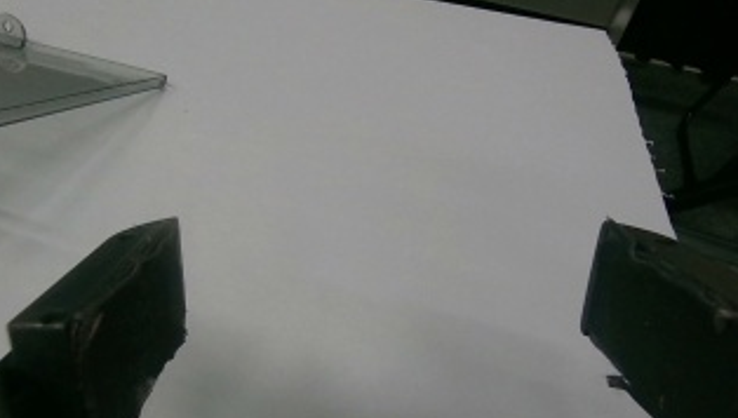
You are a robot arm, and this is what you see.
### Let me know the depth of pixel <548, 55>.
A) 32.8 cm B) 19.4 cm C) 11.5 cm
A

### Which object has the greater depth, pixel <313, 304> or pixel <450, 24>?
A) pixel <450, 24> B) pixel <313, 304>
A

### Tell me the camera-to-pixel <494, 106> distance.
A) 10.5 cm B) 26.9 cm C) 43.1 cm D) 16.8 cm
B

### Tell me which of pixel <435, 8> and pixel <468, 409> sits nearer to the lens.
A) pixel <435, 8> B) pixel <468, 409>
B

